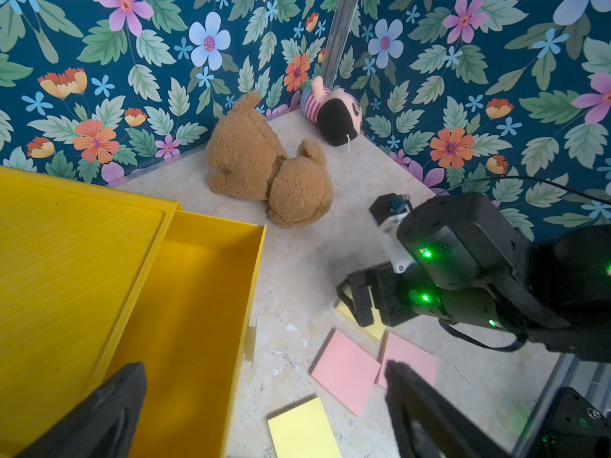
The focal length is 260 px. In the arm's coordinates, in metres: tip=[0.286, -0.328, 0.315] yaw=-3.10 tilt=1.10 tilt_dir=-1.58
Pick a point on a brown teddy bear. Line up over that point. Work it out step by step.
Brown teddy bear: pixel (254, 174)
Spot straight below the gripper: (247, 413)
Gap right in the picture ≈ -0.005 m (as if seen from straight overhead; perspective puts the point's pixel right of the landing spot)
Gap up in the picture ≈ 0.314 m
Picture right, in the arm's axes = (cos(yaw), sin(yaw)) = (cos(-3.10), sin(-3.10)) = (-0.999, -0.042)
Picture up, in the arm's axes = (-sin(yaw), cos(yaw)) = (0.042, -0.999)
Move = gap right × picture right + gap up × picture up = -0.005 × (-0.999, -0.042) + 0.314 × (0.042, -0.999) = (0.018, -0.313) m
Target = tip + move = (0.286, -0.328) + (0.018, -0.313) = (0.304, -0.641) m
Length of the move = √(0.018² + (-0.313)²) = 0.314 m
Already lined up (within 0.02 m)? 0.314 ≥ 0.02, so no
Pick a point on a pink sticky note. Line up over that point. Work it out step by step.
Pink sticky note: pixel (346, 369)
Spot straight below the gripper: (247, 413)
Gap right in the picture ≈ 0.143 m
Gap up in the picture ≈ 0.049 m
Picture right, in the arm's axes = (cos(yaw), sin(yaw)) = (cos(-3.10), sin(-3.10)) = (-0.999, -0.042)
Picture up, in the arm's axes = (-sin(yaw), cos(yaw)) = (0.042, -0.999)
Move = gap right × picture right + gap up × picture up = 0.143 × (-0.999, -0.042) + 0.049 × (0.042, -0.999) = (-0.141, -0.055) m
Target = tip + move = (0.286, -0.328) + (-0.141, -0.055) = (0.145, -0.383) m
Length of the move = √((-0.141)² + (-0.055)²) = 0.151 m
Already lined up (within 0.02 m)? 0.151 ≥ 0.02, so no
